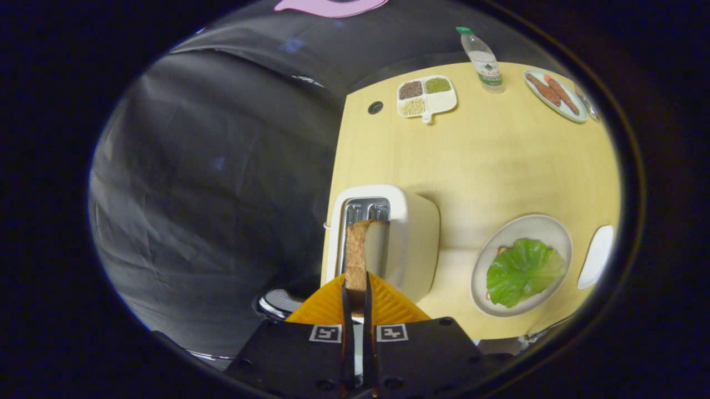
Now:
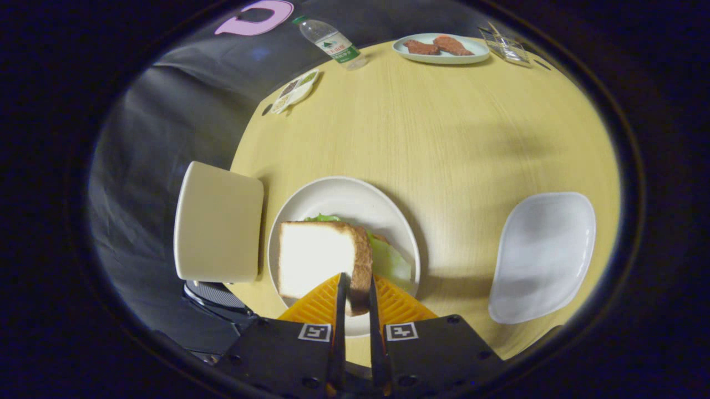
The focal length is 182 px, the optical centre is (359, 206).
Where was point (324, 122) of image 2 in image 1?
[497, 150]
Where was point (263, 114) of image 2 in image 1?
[370, 112]
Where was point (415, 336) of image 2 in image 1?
on the gripper
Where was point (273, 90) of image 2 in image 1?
[360, 83]
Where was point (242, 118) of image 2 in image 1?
[323, 111]
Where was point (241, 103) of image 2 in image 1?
[319, 95]
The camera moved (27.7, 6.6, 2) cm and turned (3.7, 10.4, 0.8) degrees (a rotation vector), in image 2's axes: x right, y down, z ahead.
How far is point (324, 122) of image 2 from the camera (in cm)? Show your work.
Same point in image 1: (497, 150)
Lens distortion: too large to triangulate
Depth by eye ≈ 29.3 cm
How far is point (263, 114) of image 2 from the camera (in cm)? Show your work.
Same point in image 1: (370, 112)
Lens distortion: too large to triangulate
Depth by eye ≈ 49.6 cm
